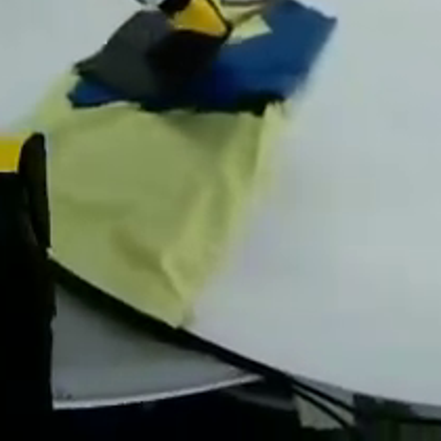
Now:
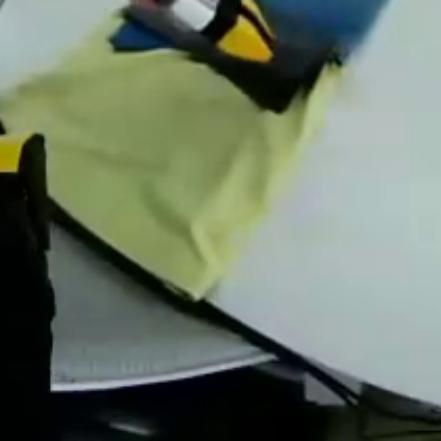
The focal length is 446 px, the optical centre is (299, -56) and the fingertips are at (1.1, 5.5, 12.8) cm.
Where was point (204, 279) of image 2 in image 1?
[178, 308]
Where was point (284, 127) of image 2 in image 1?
[239, 164]
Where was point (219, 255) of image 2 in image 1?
[190, 285]
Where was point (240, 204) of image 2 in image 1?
[205, 238]
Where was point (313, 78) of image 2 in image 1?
[262, 116]
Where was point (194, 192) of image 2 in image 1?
[160, 229]
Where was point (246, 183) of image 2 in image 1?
[209, 219]
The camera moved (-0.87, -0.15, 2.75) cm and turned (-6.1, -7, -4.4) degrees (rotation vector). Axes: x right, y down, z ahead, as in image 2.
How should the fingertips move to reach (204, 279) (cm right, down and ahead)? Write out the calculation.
In image 1: (178, 308)
Lens distortion: too large to triangulate
Depth by eye ≈ 22.0 cm
Right of the camera ≈ -6.1 cm
Down from the camera ≈ 21.4 cm
Offset = (right, down, depth) - fingertips = (-6.1, 21.4, 22.0) - (1.1, 5.5, 12.8) = (-7.2, 15.9, 9.2) cm
Between the fingers? no
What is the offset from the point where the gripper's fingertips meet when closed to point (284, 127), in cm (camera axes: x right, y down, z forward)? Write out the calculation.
In image 1: (239, 164)
Lens distortion: too large to triangulate
Depth by eye ≈ 33.8 cm
Right of the camera ≈ -1.2 cm
Down from the camera ≈ 14.7 cm
Offset = (right, down, depth) - fingertips = (-1.2, 14.7, 33.8) - (1.1, 5.5, 12.8) = (-2.3, 9.2, 21.0) cm
Between the fingers? no
